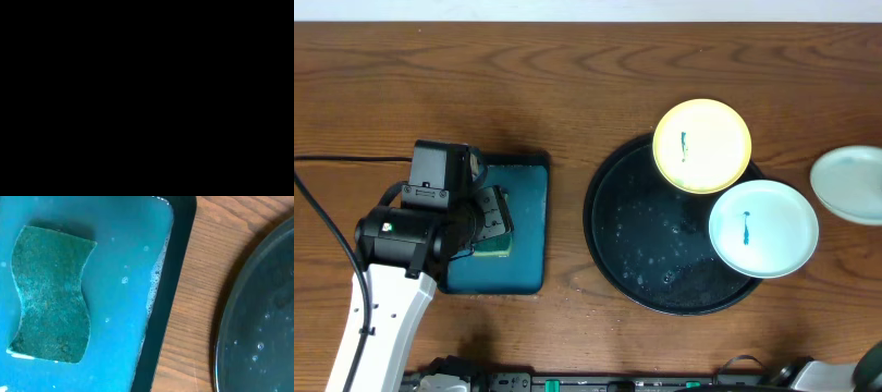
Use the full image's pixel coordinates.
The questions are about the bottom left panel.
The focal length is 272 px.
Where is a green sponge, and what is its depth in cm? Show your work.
Location: (52, 294)
Endpoints: (45, 359), (55, 230)
Apparent span = sqrt((55 - 45)^2 + (359 - 230)^2) = 129 px
Actual span ≈ 11.4 cm
Depth = focal length * actual span / apparent span = 272 * 11.4 / 129 = 24.0 cm
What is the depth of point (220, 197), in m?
0.30
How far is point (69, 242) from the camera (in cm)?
24.1
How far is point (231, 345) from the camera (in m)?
0.30
